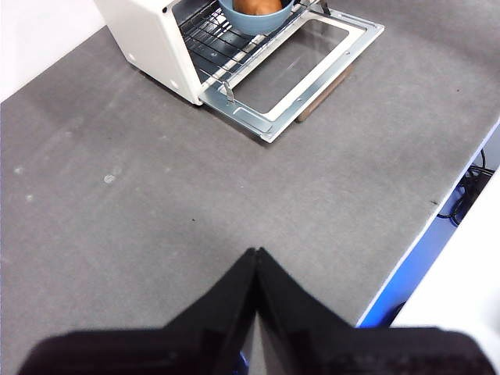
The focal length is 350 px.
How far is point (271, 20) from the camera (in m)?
0.546
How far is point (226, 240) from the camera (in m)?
0.489
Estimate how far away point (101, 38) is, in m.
0.771
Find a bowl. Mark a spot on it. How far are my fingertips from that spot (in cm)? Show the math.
Where the fingertips would meet: pixel (258, 273), depth ≈ 12.3 cm
Bowl: pixel (251, 25), depth ≈ 54.7 cm
Ahead = object depth − fingertip depth = 54.7 − 12.3 = 42.4 cm
Right of the fingertips ≈ -0.8 cm
Down from the fingertips ≈ -28.0 cm
Distance = √(ahead² + right² + down²) = √(42.4² + (-0.8)² + (-28.0)²) = 50.8 cm
